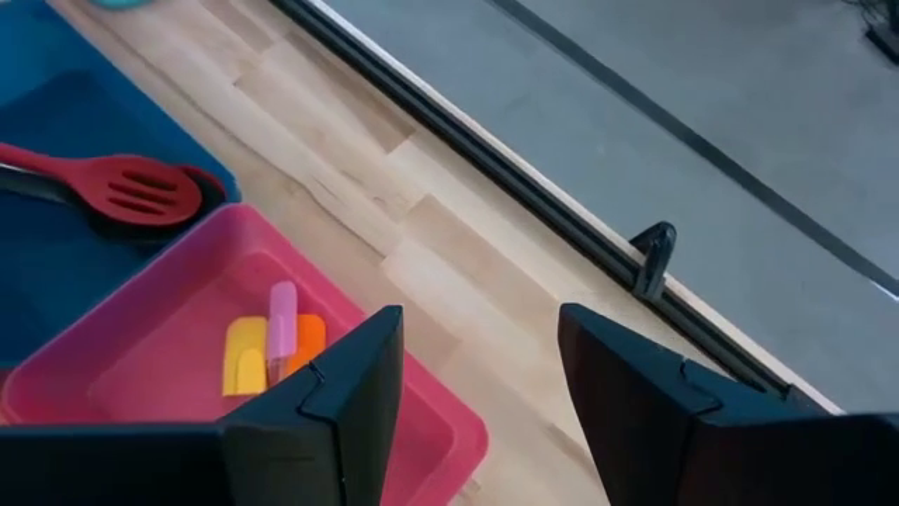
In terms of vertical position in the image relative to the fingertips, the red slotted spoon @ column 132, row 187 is further up.
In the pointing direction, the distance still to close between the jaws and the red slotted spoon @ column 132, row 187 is 25 cm.
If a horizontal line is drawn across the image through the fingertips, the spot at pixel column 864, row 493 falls below it.
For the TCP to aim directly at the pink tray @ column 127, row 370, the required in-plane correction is 25 cm left and 15 cm down.
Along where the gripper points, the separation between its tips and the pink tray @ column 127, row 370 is 19 cm.
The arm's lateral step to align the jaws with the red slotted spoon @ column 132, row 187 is 26 cm left.
